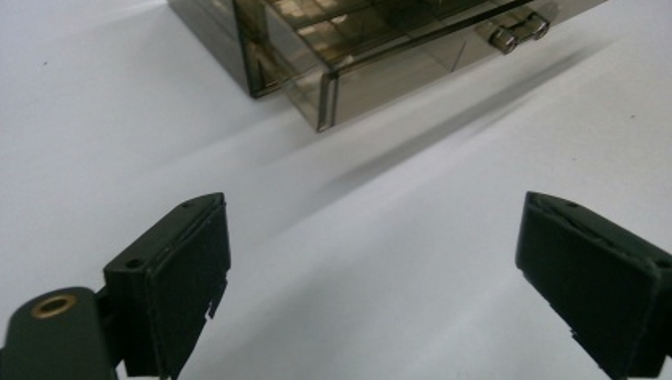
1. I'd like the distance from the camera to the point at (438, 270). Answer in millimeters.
around 147 mm
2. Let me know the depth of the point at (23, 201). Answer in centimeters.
around 15.7 cm
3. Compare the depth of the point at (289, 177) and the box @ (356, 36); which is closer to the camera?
the point at (289, 177)
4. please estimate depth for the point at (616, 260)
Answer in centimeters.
around 6.5 cm
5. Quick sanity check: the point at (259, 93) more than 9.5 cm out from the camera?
yep
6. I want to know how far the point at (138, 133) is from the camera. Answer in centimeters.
around 18.3 cm
